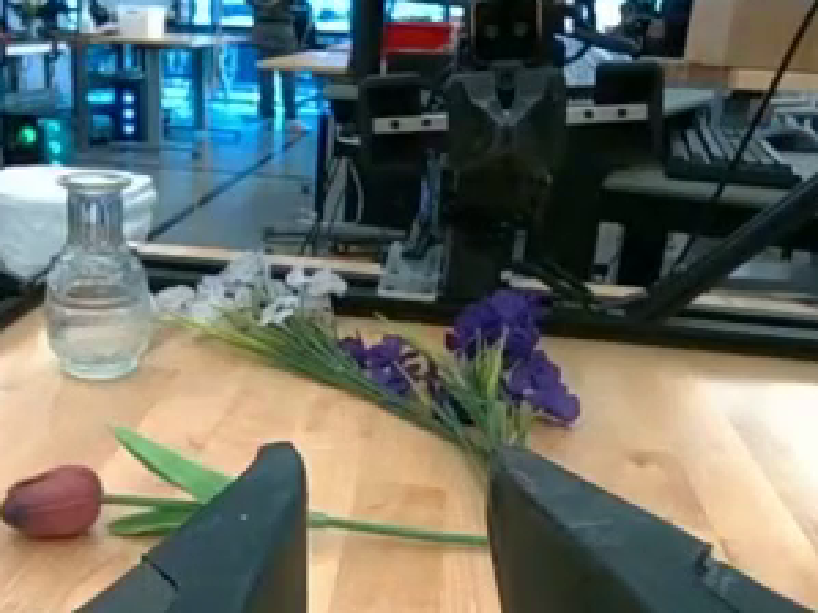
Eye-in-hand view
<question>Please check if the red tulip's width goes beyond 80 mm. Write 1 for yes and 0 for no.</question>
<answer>0</answer>
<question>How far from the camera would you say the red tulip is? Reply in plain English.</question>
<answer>I'd say 410 mm.</answer>
